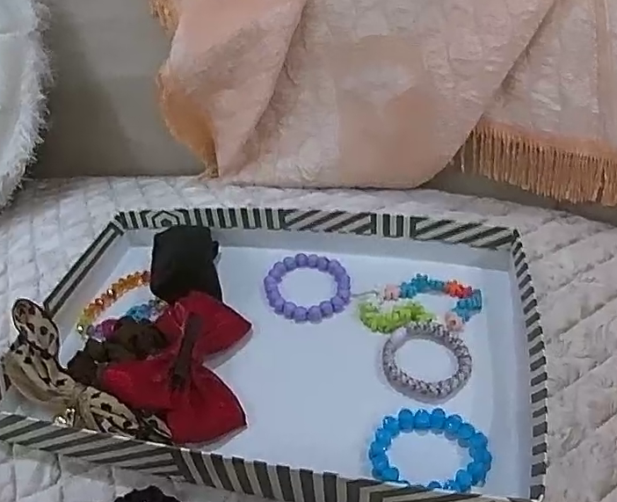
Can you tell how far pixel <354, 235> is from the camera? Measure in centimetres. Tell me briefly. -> About 42.2 centimetres from the camera.
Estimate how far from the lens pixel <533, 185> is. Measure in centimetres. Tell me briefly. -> 46.0 centimetres or so.
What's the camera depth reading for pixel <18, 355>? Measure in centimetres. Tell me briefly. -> Around 31.3 centimetres.
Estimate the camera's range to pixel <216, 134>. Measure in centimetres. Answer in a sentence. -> Pixel <216, 134> sits about 56.3 centimetres away.
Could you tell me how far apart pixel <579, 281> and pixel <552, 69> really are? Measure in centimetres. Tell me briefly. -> Around 17.5 centimetres, point to point.
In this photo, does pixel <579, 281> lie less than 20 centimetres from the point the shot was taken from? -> No.
